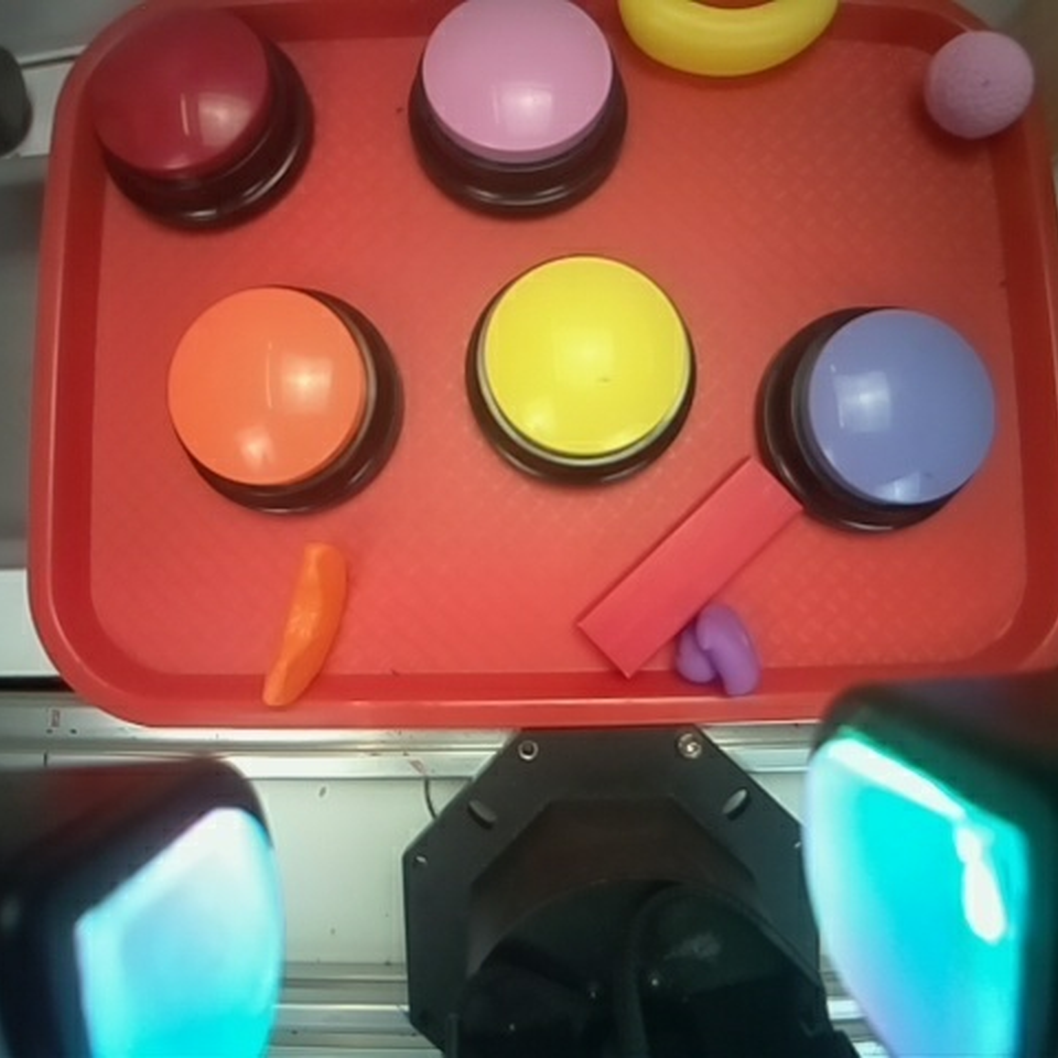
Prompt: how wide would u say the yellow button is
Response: 8.0 cm

